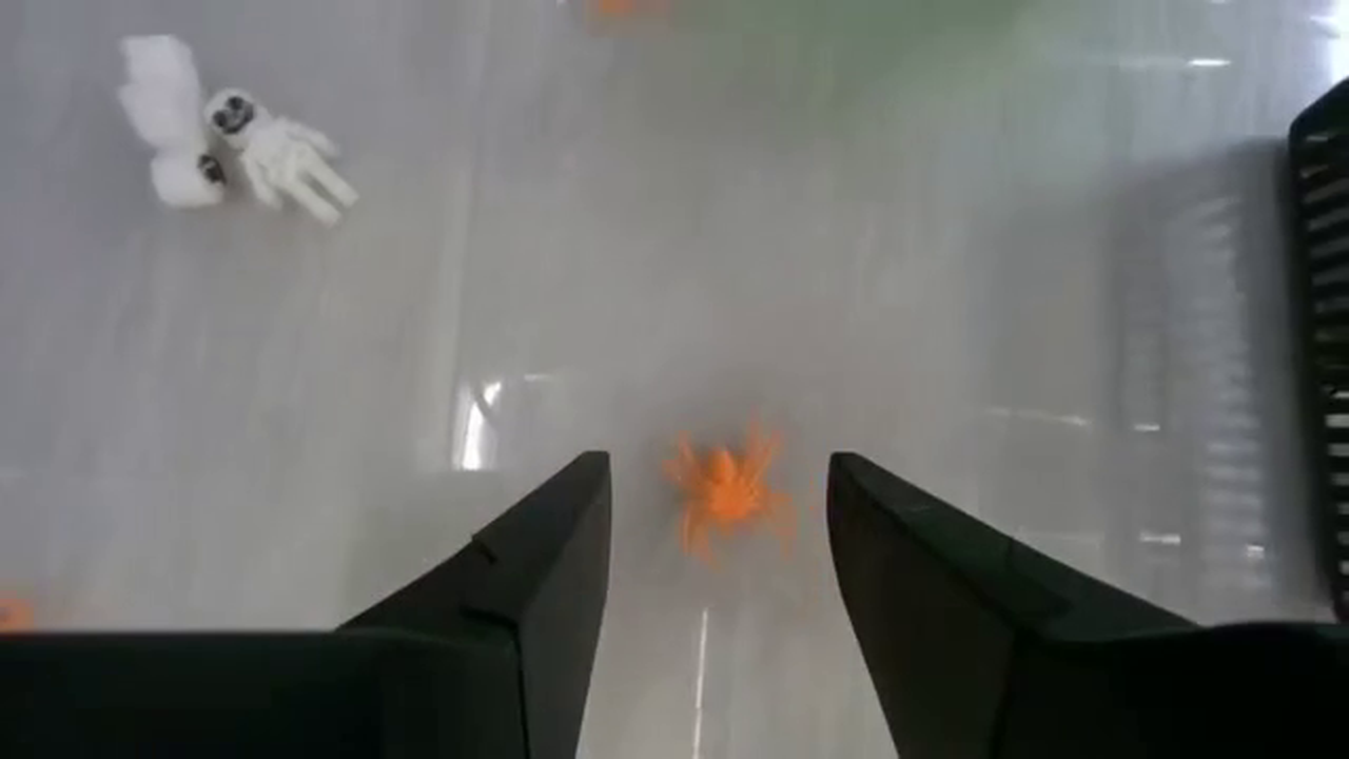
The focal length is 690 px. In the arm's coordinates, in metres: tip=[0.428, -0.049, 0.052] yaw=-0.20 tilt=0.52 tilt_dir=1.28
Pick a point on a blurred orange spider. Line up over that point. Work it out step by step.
Blurred orange spider: at (724, 490)
Where the gripper would land: (706, 491)
Error right in the image ~ 0.005 m
Error up in the image ~ 0.000 m
Image right, in the arm's axes = (cos(yaw), sin(yaw)) = (cos(-0.20), sin(-0.20)) = (0.980, -0.199)
Image up, in the arm's axes = (-sin(yaw), cos(yaw)) = (0.199, 0.980)
Move = error right * image right + error up * image up = 0.005 * (0.980, -0.199) + 0.000 * (0.199, 0.980) = (0.005, -0.001) m
Goal = tip + move = (0.428, -0.049) + (0.005, -0.001) = (0.433, -0.050) m
Distance to move = sqrt(0.005**2 + (-0.001)**2) = 0.005 m
Lined up already (within 0.02 m)? 0.005 < 0.02, so yes
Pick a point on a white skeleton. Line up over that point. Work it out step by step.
White skeleton: at (270, 157)
Where the gripper would land: (706, 491)
Error right in the image ~ -0.095 m
Error up in the image ~ 0.071 m
Image right, in the arm's axes = (cos(yaw), sin(yaw)) = (cos(-0.20), sin(-0.20)) = (0.980, -0.199)
Image up, in the arm's axes = (-sin(yaw), cos(yaw)) = (0.199, 0.980)
Move = error right * image right + error up * image up = -0.095 * (0.980, -0.199) + 0.071 * (0.199, 0.980) = (-0.079, 0.088) m
Goal = tip + move = (0.428, -0.049) + (-0.079, 0.088) = (0.349, 0.039) m
Distance to move = sqrt((-0.079)**2 + 0.088**2) = 0.118 m
Lined up already (within 0.02 m)? 0.118 >= 0.02, so no
